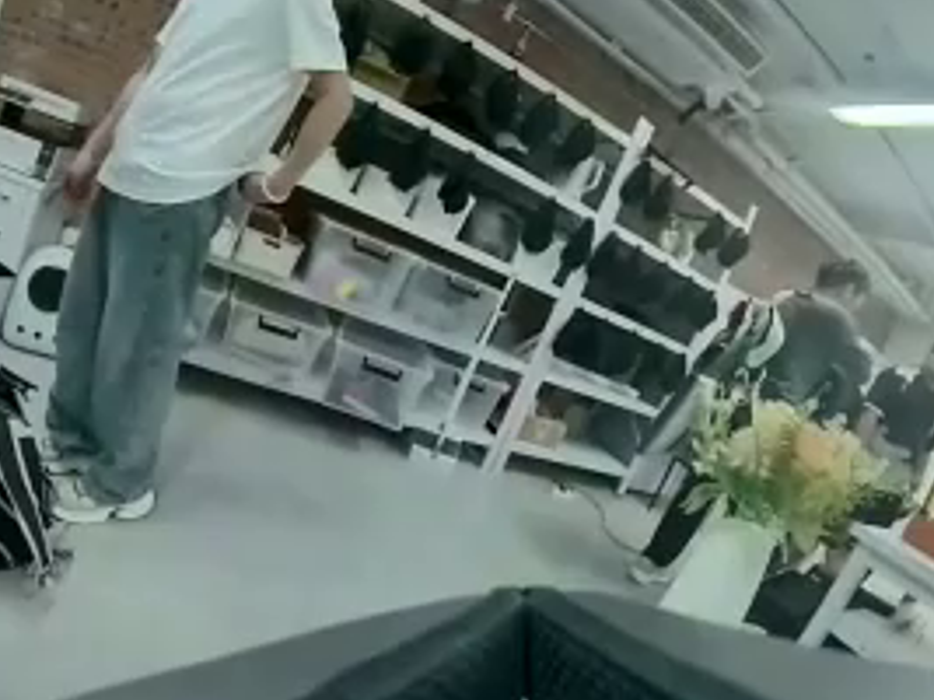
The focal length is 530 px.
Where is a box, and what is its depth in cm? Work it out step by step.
Pixel: (358, 271)
Edges: (308, 250), (398, 288)
Span in pixels = √((398 − 308)² + (288 − 250)²) = 98 px
Physical span ≈ 40.4 cm
Distance = focal length × physical span ÷ span in pixels = 530 × 40.4 ÷ 98 = 218.5 cm
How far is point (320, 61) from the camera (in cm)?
104.6
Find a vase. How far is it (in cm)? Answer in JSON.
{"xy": [715, 582], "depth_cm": 42.3}
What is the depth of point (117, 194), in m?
0.987
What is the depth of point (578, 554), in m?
2.198
